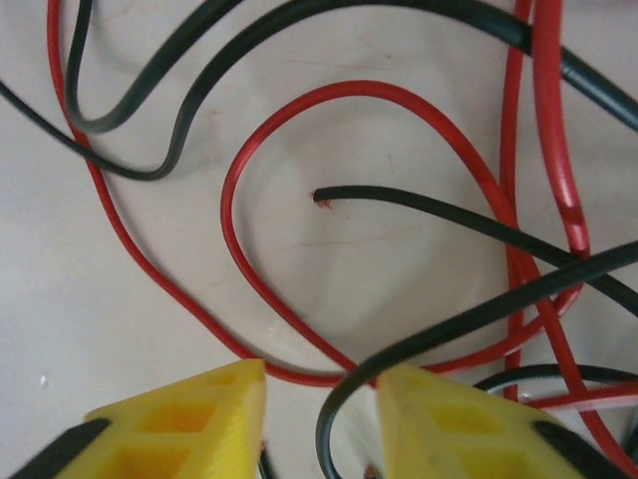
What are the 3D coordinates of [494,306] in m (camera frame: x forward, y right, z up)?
(0.066, 0.030, -0.011)

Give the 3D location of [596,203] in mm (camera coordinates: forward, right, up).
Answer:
(85, 61, 8)

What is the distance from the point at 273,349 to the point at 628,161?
100 millimetres

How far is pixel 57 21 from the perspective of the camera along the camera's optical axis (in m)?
0.124

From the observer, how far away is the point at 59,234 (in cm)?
14.0

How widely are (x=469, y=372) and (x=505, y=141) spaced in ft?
0.188

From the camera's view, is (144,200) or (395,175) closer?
(395,175)

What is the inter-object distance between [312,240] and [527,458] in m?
0.069

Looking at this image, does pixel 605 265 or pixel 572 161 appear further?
pixel 572 161

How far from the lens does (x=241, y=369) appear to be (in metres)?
0.084

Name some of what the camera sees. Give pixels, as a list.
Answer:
- black cable (429, 205)
- red cable (369, 88)

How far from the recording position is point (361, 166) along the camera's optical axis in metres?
0.101

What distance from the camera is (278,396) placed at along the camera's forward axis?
121mm

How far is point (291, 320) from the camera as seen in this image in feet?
0.369

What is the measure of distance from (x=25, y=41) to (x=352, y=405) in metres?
0.158

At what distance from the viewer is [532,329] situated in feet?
0.293

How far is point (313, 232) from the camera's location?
0.108 meters

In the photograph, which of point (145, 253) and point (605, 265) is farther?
point (145, 253)
